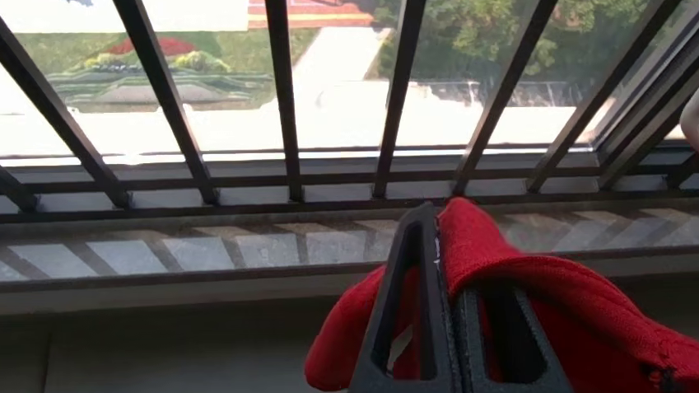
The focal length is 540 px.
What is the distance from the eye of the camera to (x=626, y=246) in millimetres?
948

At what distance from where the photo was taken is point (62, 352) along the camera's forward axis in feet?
3.721

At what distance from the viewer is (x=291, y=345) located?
113.5 centimetres

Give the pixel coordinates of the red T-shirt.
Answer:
[608,335]

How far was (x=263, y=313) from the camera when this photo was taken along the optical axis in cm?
117.1

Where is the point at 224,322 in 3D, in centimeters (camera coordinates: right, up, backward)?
(-26.7, -27.3, -116.0)

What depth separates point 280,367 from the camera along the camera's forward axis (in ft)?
3.657

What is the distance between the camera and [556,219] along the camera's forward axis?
974 millimetres

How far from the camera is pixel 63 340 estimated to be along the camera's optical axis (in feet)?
3.753

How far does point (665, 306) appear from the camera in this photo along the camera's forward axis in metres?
1.187

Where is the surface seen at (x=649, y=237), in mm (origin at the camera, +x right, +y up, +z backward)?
(562, -77, -959)
